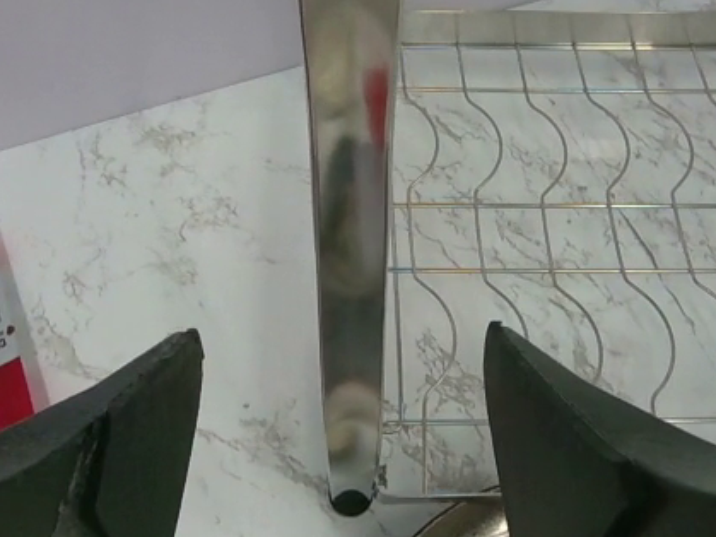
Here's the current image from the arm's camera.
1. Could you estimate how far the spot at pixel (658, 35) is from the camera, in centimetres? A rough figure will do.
50 centimetres.
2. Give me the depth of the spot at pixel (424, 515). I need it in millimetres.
355 millimetres.
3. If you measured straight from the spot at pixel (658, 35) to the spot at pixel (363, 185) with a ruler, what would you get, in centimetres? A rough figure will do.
44 centimetres.
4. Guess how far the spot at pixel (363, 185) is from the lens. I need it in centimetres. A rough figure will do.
16 centimetres.
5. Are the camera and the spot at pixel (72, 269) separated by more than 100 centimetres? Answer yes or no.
No.
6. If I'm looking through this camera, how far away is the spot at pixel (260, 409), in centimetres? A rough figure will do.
38 centimetres.
